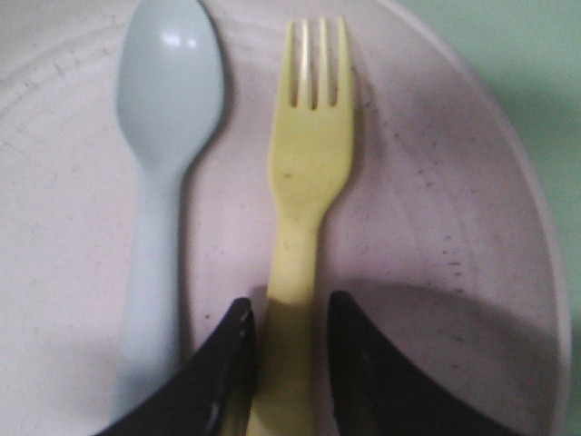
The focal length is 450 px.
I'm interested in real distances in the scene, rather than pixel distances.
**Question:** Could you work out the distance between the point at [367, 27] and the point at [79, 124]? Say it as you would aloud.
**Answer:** Four inches

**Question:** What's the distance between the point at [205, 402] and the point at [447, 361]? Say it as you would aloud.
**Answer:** Three inches

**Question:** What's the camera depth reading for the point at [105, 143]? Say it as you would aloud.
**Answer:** Five inches

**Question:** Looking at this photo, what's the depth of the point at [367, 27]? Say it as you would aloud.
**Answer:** Five inches

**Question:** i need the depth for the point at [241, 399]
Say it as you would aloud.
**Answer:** Three inches

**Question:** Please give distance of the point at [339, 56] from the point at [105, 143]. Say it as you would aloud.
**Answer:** Three inches

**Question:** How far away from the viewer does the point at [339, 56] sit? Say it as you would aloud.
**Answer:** Five inches

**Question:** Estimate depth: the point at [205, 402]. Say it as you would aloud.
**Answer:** Three inches

